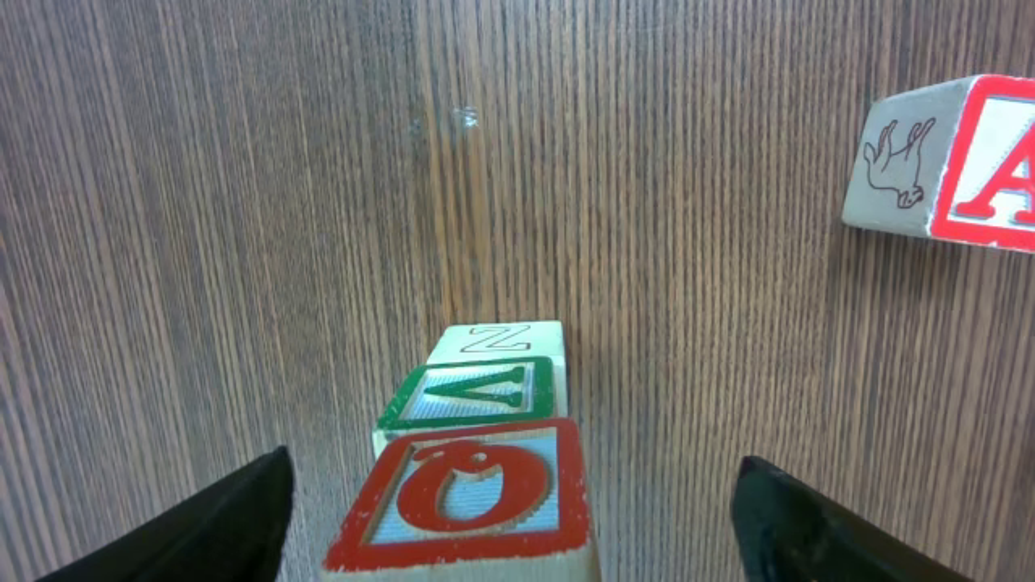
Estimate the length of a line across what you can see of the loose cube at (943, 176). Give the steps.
True span ~ 3.0 cm
Opposite edges: (938, 237), (952, 81)
Apparent span = sqrt((952 - 938)**2 + (237 - 81)**2) = 157 px
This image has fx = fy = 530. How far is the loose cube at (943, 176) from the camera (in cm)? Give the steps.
Distance = focal length * true span / apparent span = 530 * 3.0 / 157 = 10.1 cm
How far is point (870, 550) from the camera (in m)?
0.06
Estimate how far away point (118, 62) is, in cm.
13.3
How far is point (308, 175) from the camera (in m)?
0.14
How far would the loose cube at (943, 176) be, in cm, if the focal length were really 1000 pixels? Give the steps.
Distance = focal length * true span / apparent span = 1000 * 3.0 / 157 = 19.1 cm
